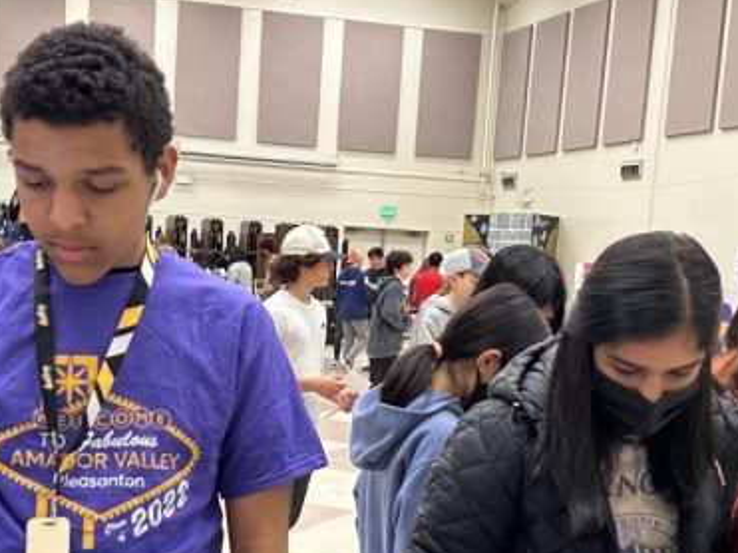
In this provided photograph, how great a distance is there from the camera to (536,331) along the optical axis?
2.38m

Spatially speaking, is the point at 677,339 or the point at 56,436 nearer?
the point at 56,436

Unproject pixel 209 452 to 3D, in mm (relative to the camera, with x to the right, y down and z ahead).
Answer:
(-174, 192, 1254)

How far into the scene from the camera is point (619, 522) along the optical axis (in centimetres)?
158

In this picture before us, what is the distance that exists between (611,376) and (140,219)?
2.19ft

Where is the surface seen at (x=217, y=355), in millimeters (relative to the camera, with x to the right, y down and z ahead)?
(-167, 87, 1274)

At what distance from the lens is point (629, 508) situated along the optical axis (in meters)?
1.60

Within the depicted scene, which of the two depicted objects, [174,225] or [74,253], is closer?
[74,253]

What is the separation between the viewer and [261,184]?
55.9 ft

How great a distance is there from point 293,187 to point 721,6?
21.4 ft

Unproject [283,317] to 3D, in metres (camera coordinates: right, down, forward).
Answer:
(-0.36, 0.17, 4.82)

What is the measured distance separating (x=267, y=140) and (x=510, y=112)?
11.7 feet

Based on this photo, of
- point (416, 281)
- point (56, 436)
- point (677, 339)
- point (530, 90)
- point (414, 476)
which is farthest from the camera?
point (530, 90)

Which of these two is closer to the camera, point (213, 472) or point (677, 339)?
point (213, 472)

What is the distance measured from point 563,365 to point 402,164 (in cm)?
1618

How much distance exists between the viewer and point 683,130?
1361 cm

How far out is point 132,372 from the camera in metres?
1.23

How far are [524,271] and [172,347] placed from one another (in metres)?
2.33

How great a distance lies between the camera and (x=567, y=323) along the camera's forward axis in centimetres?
158

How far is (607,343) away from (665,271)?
115 mm

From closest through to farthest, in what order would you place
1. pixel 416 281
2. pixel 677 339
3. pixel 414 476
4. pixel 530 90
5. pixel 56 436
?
pixel 56 436 → pixel 677 339 → pixel 414 476 → pixel 416 281 → pixel 530 90

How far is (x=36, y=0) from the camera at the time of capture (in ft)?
53.8

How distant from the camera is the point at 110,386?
1.22m
